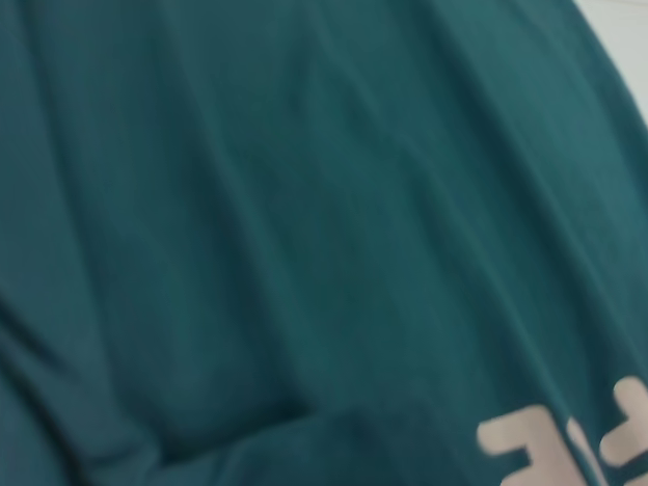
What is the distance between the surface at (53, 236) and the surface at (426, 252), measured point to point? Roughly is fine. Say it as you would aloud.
fifteen centimetres
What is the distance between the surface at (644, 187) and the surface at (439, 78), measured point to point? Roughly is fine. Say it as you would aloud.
fourteen centimetres
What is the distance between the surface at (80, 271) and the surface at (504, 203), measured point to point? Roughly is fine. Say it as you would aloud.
twenty-one centimetres
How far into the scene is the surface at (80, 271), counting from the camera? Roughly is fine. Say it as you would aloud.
nineteen centimetres
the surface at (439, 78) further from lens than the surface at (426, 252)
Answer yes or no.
yes
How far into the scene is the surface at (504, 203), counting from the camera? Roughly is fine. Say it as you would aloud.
thirty-one centimetres
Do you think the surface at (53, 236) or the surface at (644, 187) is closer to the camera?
the surface at (53, 236)
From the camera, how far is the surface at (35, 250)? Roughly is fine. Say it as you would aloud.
nineteen centimetres
